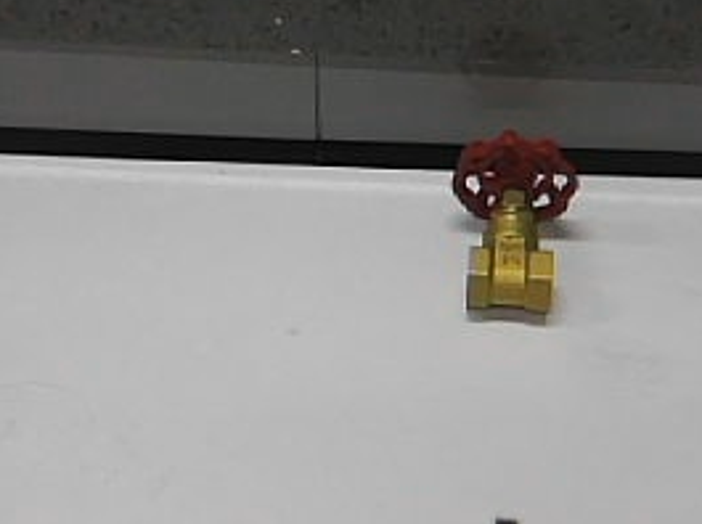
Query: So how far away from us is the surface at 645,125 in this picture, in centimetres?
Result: approx. 58.3 cm
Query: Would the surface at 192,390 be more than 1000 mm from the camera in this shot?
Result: no
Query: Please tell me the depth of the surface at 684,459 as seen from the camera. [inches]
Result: approx. 17.5 in
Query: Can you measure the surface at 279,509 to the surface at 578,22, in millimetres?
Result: approx. 241 mm
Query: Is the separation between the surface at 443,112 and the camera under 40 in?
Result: yes
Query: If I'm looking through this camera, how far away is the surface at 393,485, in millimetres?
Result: approx. 439 mm
